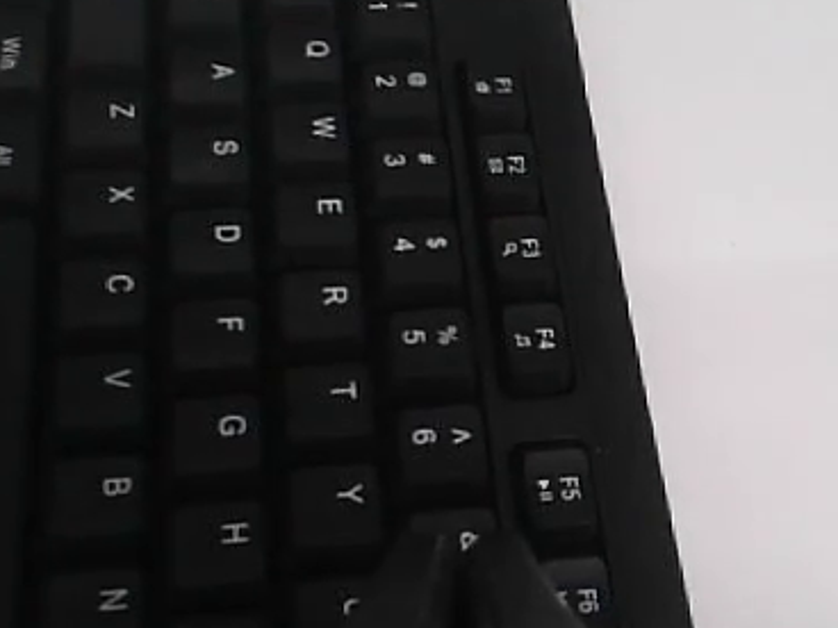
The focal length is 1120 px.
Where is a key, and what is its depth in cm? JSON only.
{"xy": [538, 346], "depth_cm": 20.0}
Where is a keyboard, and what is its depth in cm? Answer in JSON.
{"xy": [224, 290], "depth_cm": 20.3}
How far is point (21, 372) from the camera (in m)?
0.190
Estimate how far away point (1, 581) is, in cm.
17.5
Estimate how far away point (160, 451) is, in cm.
18.8
